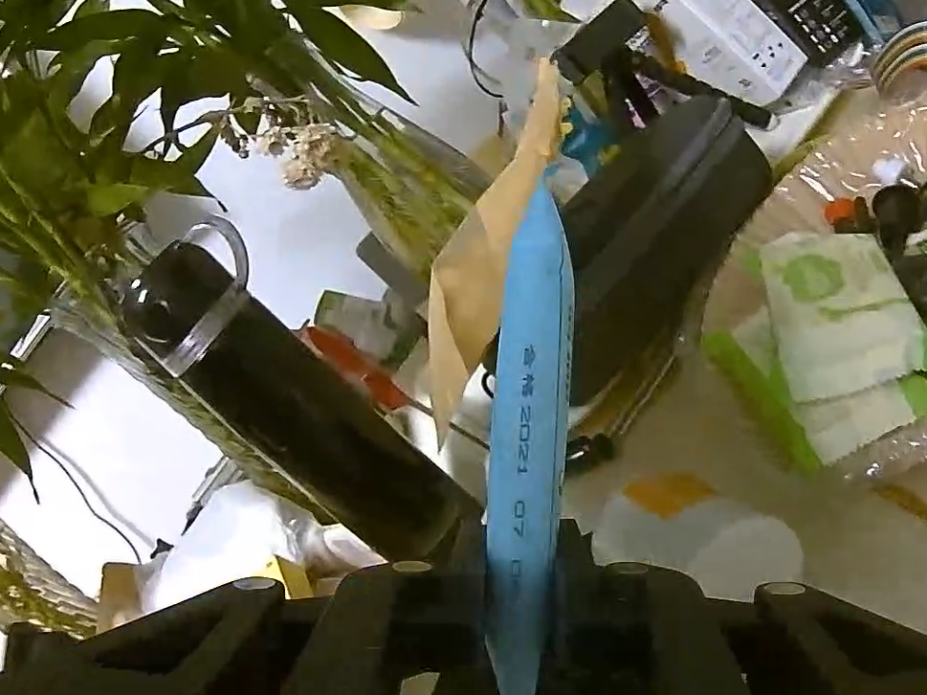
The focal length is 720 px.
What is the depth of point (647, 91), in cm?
53.7
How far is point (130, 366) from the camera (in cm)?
47.8
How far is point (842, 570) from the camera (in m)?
0.220
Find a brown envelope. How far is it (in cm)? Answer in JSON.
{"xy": [471, 285], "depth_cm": 38.8}
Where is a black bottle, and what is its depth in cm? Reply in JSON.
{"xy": [298, 410], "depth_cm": 36.8}
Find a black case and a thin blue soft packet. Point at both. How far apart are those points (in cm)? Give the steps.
Black case: at (662, 237), depth: about 36.5 cm
Thin blue soft packet: at (528, 391), depth: about 10.5 cm
Offset in the image plane: about 10.2 cm
Depth offset = 36.5 - 10.5 = 26.0 cm
Distance = sqrt(offset in the image plane^2 + depth offset^2) = sqrt(10.2^2 + 26.0^2) = 27.9 cm
